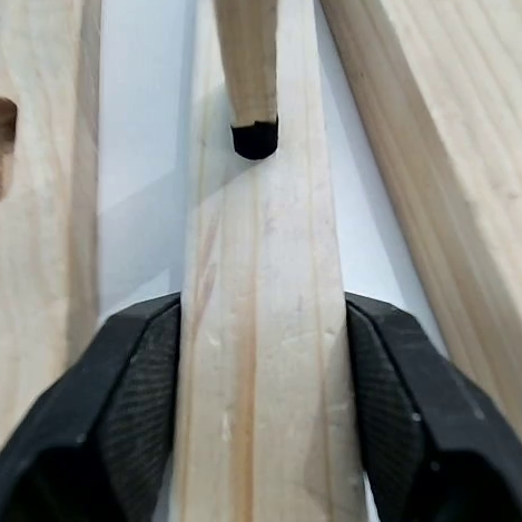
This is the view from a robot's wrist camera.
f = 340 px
Query: What's the as-the-crow-flies distance from the matt black cap at pixel (254, 138) to the leg at pixel (246, 43) in mm? Answer in JSON.
Result: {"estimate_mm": 26}
Query: Ignore everything else; how wide is the matt black cap at pixel (254, 138) in mm? Answer in JSON.
Result: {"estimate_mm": 12}
Query: So how far away from us is the slat at pixel (258, 244) in this picture in mm? Answer in JSON.
Result: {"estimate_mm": 88}
